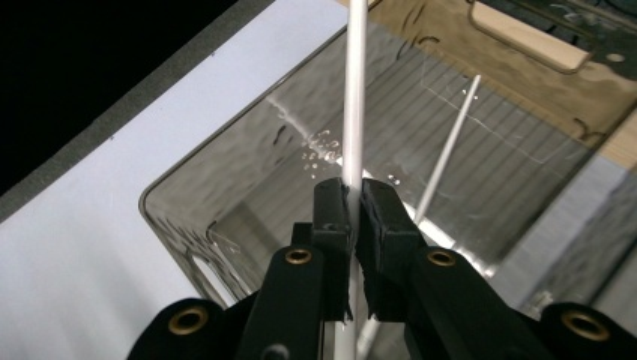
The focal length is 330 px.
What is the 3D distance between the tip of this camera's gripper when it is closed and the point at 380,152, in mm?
147

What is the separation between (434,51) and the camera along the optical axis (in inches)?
10.91

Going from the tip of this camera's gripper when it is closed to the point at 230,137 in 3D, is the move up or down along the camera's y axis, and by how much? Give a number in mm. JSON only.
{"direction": "up", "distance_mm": 33}

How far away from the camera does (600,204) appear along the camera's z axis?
0.693ft

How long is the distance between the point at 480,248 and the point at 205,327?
204 millimetres

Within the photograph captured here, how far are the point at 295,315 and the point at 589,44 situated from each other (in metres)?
0.25

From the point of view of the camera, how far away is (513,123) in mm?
242

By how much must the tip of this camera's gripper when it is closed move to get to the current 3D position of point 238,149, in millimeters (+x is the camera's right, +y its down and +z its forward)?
(-62, -27, 104)

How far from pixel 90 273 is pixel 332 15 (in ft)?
1.02

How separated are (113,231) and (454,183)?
0.27m

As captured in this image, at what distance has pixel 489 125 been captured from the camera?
0.24m

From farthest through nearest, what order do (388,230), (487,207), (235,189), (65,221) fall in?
(65,221) → (235,189) → (487,207) → (388,230)

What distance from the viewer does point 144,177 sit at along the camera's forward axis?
284 mm

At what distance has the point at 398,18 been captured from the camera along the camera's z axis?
248mm

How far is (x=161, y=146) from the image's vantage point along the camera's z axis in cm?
29.4

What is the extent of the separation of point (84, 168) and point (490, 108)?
1.159ft

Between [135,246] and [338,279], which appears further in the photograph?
[135,246]

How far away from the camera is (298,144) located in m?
0.26

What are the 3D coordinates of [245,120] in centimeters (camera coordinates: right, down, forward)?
(-4.5, -3.7, 20.1)

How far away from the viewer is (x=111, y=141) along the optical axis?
30.5 centimetres

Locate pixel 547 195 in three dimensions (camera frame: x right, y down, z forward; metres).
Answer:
(0.155, 0.011, 0.219)

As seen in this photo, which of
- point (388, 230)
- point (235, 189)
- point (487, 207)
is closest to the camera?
point (388, 230)

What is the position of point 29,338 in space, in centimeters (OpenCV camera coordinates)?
(-21.9, 12.1, 24.7)

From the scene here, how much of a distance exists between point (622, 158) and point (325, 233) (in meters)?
0.25

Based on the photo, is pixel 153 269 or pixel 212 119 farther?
pixel 212 119

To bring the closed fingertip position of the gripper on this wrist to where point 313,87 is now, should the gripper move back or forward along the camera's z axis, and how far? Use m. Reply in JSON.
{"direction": "forward", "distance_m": 0.117}

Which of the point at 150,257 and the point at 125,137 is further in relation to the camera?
the point at 125,137
